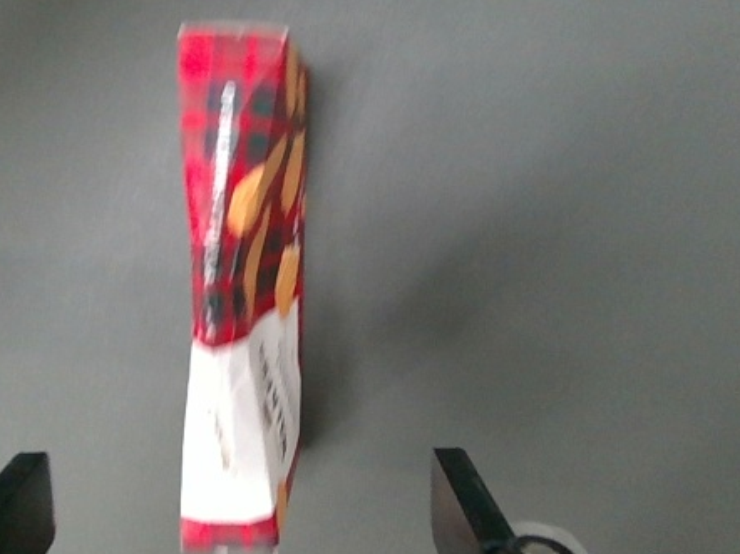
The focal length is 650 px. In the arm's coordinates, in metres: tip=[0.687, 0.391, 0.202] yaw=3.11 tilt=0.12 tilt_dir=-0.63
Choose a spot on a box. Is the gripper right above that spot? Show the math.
Box: at (245, 290)
Where the gripper would land: (291, 318)
Offset right in the image ≈ -0.014 m
Offset up in the image ≈ 0.025 m
Image right, in the arm's axes = (cos(yaw), sin(yaw)) = (cos(3.11), sin(3.11)) = (-1.000, 0.032)
Image up, in the arm's axes = (-sin(yaw), cos(yaw)) = (-0.032, -1.000)
Move = offset right × image right + offset up × image up = -0.014 × (-1.000, 0.032) + 0.025 × (-0.032, -1.000) = (0.013, -0.025) m
Target = tip + move = (0.687, 0.391) + (0.013, -0.025) = (0.700, 0.366) m
Length of the move = √(0.013² + (-0.025)²) = 0.028 m
Lined up (within 0.02 m)? 0.028 ≥ 0.02, so no
